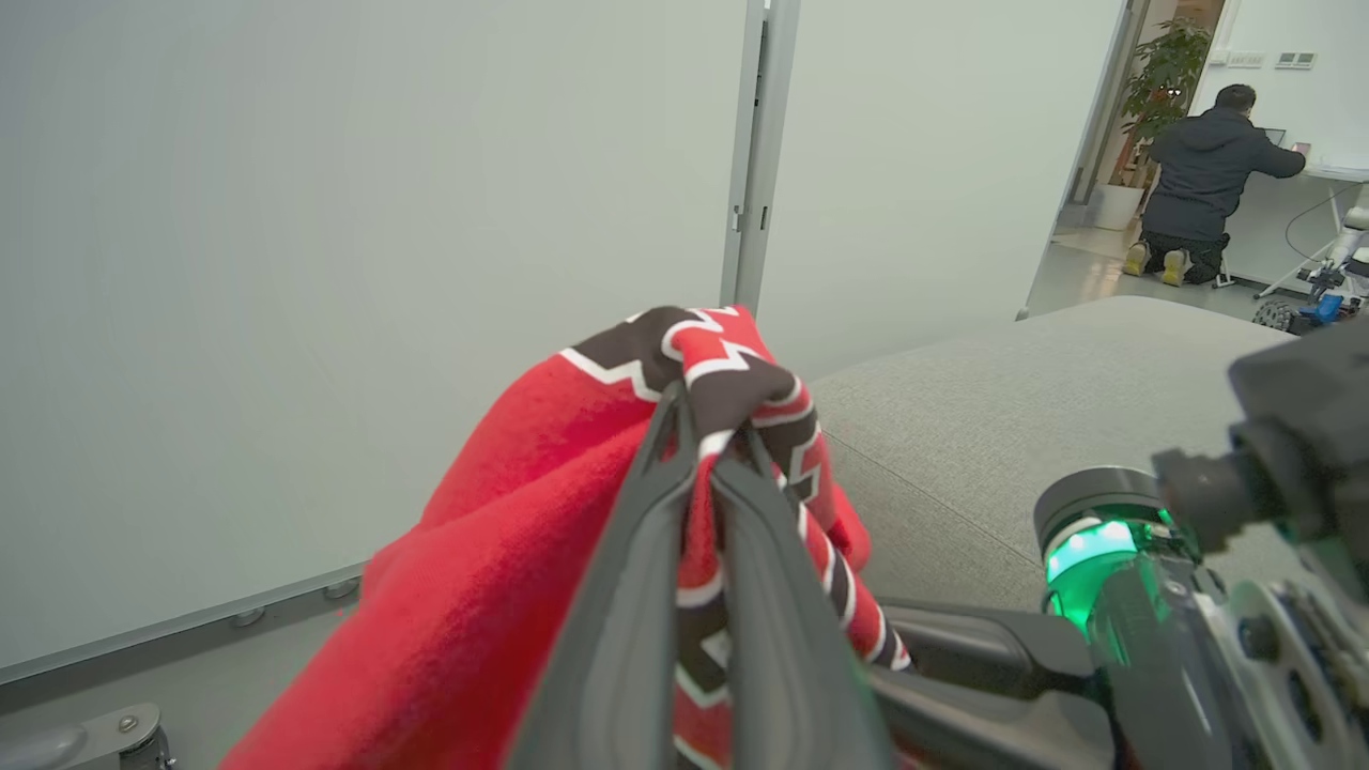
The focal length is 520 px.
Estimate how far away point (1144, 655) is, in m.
0.106
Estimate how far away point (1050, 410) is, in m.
0.519
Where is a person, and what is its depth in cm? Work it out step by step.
Pixel: (1208, 182)
Edges: (1132, 275), (1251, 124)
Span in the image = sqrt((1251 - 1132)^2 + (275 - 124)^2) = 192 px
True span: about 99.7 cm
Depth = focal length * true span / span in the image = 520 * 99.7 / 192 = 270.0 cm
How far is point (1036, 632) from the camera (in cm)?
12.2
